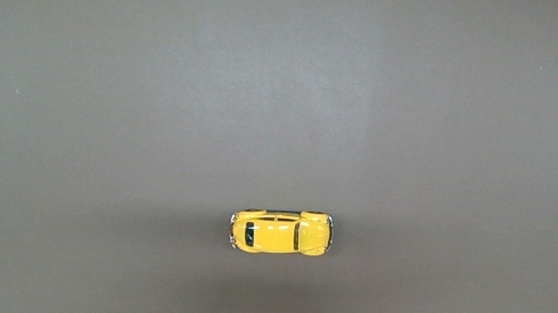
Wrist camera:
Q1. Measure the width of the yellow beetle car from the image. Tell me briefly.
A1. Roughly 4.3 cm.

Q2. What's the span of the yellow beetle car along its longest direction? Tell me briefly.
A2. Probably 10.5 cm.

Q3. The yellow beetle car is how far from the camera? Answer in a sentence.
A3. The camera is 44.3 cm from the yellow beetle car.

